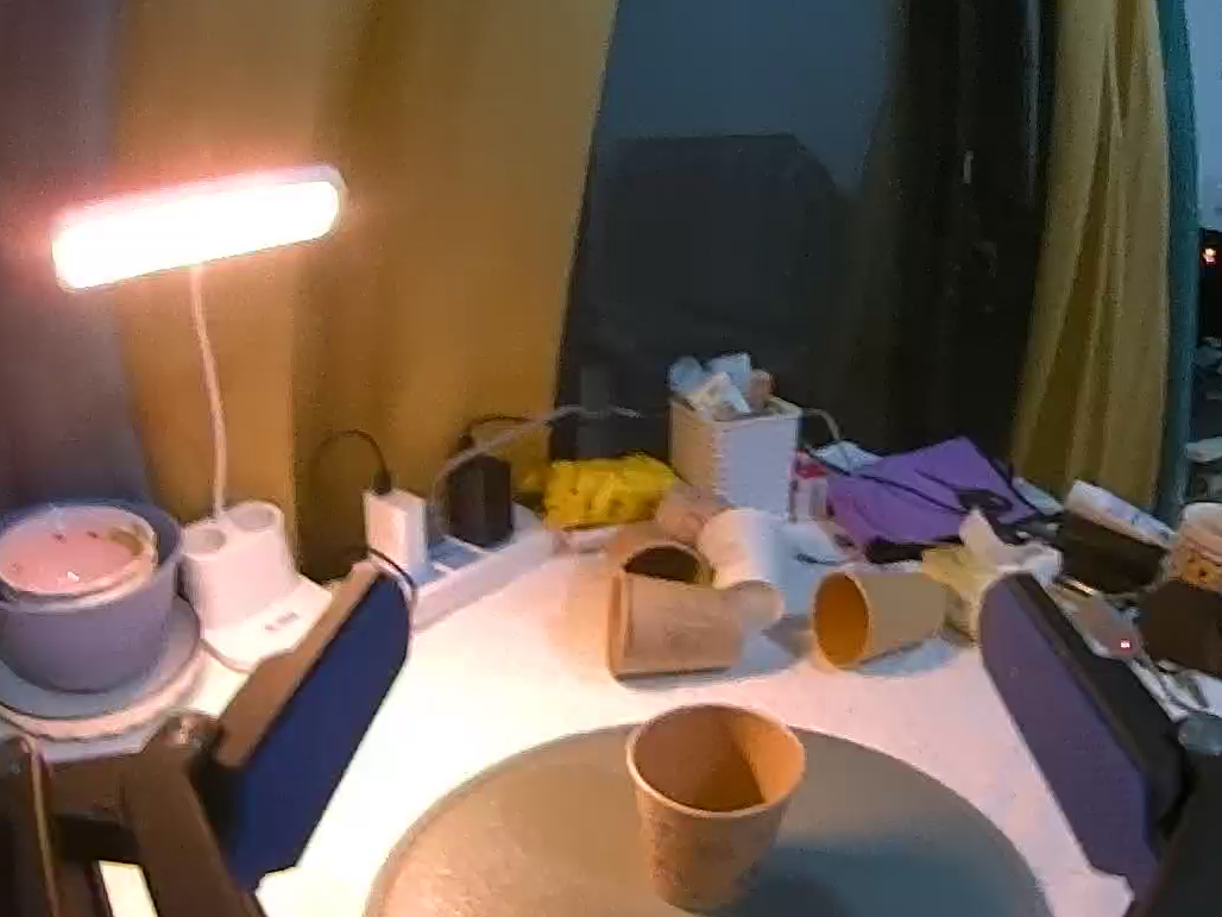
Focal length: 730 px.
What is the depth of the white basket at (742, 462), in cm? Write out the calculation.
Physical size ≈ 12.1 cm
Edge pixels: (670, 444), (794, 459)
Size in pixels = √((794 − 670)² + (459 − 444)²) = 125 px
Depth = focal length × physical size ÷ size in pixels = 730 × 12.1 ÷ 125 = 70.7 cm
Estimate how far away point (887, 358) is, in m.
1.36
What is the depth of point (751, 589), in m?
0.50
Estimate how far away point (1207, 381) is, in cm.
142.4
